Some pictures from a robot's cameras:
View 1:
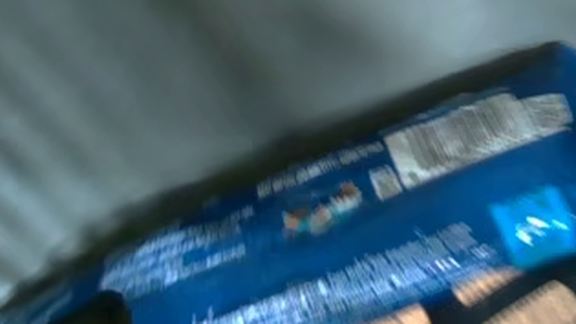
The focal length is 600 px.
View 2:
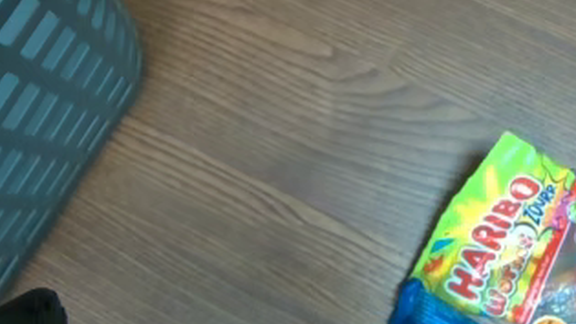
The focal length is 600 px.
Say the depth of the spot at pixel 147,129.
0.489 meters

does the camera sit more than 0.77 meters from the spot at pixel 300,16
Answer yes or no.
no

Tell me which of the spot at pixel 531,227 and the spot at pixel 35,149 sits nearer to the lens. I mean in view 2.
the spot at pixel 35,149

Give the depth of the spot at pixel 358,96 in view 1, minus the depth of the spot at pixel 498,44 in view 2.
-0.296 meters

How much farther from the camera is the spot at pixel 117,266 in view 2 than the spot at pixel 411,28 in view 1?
0.315 meters

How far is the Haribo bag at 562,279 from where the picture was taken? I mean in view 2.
0.405 meters

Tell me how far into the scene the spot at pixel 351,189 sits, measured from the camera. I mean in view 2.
0.464 meters

